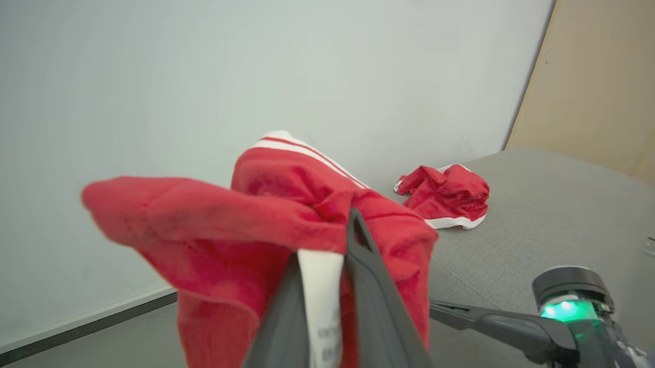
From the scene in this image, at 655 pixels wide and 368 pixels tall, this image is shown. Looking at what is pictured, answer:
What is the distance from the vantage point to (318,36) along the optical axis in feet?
2.174

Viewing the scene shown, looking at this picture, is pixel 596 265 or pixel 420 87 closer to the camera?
pixel 596 265

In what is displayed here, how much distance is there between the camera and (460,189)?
52.0 centimetres

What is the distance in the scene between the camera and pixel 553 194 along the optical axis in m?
0.643

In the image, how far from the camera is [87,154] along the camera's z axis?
0.497 meters

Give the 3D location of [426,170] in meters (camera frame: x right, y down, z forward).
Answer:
(0.235, -0.058, 0.599)

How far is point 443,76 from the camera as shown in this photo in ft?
3.277

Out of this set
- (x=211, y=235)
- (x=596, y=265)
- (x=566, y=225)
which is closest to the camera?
(x=211, y=235)

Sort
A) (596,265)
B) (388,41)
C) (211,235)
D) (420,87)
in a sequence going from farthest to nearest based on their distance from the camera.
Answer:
(420,87), (388,41), (596,265), (211,235)

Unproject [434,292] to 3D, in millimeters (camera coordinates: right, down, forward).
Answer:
(205, 188, 477)

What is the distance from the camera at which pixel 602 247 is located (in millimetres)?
486

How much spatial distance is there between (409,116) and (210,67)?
727 millimetres

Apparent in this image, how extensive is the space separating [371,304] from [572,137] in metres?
1.556

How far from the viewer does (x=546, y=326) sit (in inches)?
5.39

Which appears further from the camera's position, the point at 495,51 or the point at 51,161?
the point at 495,51

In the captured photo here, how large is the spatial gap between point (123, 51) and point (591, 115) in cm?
163.0

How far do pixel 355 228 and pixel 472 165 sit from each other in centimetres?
90.3

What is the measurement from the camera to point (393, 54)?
819mm

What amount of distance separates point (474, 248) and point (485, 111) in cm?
110.2

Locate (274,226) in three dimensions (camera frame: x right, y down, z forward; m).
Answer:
(-0.017, 0.010, 0.077)

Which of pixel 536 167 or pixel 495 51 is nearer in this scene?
pixel 536 167

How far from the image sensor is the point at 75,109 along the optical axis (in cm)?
46.0

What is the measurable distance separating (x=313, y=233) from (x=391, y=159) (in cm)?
100.8
